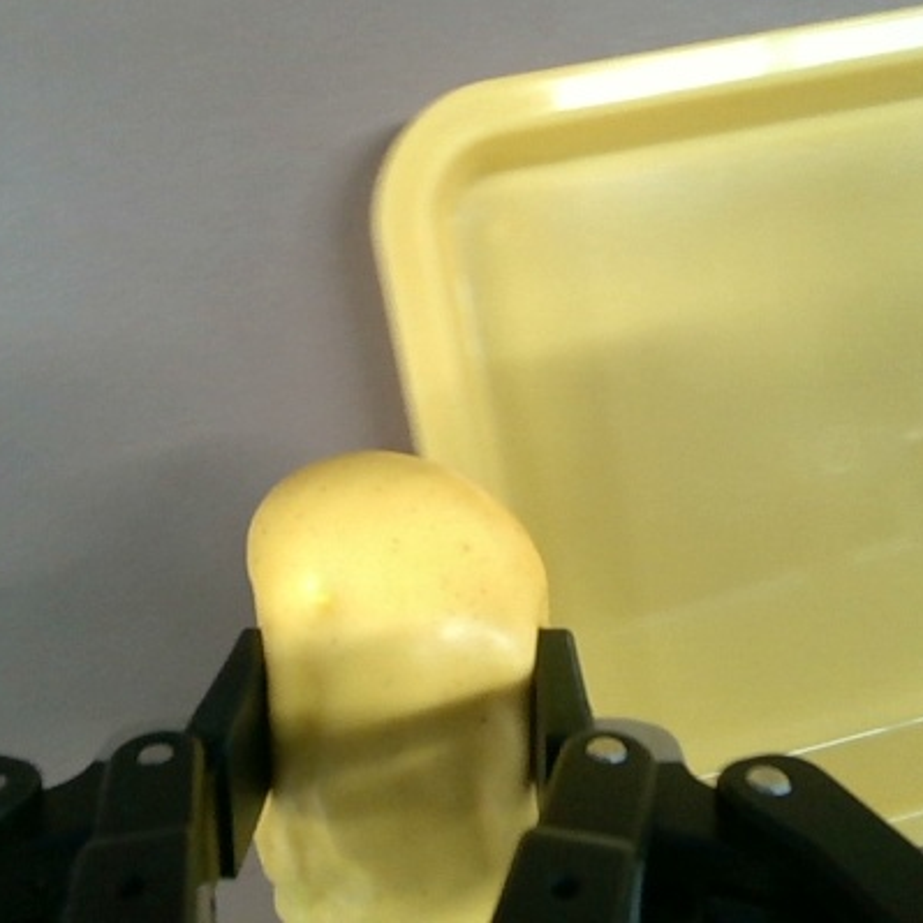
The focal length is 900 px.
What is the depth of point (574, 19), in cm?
26.6
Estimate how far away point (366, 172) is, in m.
0.267
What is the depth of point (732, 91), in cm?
25.7
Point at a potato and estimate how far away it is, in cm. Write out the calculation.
Pixel: (394, 600)
Edges: (269, 687), (530, 687)
Span in the image = 530 - 269 = 261 px
Actual span ~ 4.0 cm
Depth = focal length * actual span / span in the image = 900 * 4.0 / 261 = 13.8 cm
